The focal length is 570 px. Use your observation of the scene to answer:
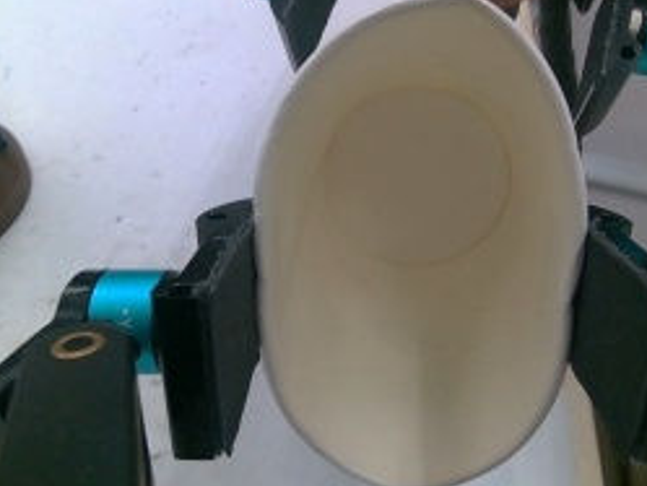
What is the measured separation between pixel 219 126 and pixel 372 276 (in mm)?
210

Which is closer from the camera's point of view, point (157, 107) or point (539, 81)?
point (539, 81)

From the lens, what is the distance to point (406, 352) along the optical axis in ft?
0.37

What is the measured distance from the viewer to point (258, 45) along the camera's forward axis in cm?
36.4

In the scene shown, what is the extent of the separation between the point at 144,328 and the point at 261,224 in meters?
0.03

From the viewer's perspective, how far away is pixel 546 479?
193 mm

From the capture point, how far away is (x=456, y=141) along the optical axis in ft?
0.37

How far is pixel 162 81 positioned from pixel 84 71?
0.154 ft

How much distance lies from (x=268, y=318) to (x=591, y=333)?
5.2 centimetres

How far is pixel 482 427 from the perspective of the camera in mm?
98

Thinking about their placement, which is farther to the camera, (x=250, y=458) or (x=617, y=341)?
(x=250, y=458)

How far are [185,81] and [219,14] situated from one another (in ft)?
0.27

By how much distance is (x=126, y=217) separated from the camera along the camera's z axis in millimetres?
265

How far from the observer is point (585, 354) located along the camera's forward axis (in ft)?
0.28

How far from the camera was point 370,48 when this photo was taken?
94mm

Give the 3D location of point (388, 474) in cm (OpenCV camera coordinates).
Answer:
(1.1, 4.1, 9.9)

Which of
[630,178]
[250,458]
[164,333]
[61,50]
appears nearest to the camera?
[164,333]

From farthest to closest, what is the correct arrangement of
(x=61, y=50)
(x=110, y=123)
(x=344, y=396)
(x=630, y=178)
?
(x=630, y=178)
(x=61, y=50)
(x=110, y=123)
(x=344, y=396)

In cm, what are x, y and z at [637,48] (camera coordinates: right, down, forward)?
(7.6, -4.7, 13.0)

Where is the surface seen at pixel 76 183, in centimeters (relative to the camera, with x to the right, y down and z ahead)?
(-11.8, -2.9, 27.7)

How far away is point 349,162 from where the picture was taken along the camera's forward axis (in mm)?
119

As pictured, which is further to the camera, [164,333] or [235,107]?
[235,107]
